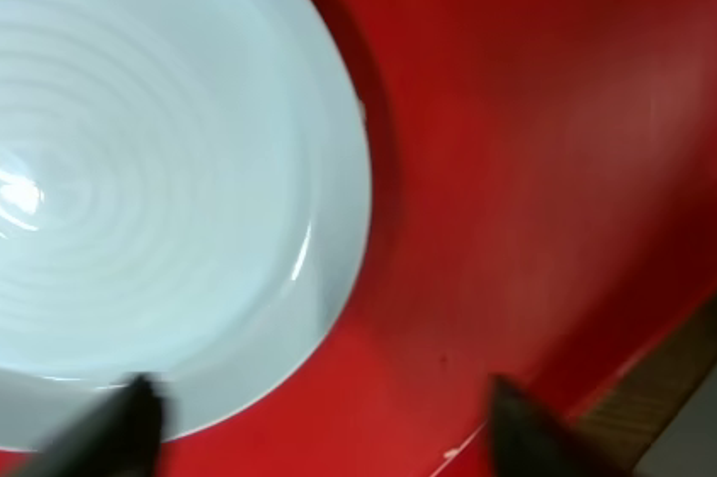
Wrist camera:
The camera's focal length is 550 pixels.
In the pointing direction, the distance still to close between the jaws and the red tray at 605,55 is 0.089m.
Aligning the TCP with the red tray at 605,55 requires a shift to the right.
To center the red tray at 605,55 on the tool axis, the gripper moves 0.081m to the right and 0.042m up.
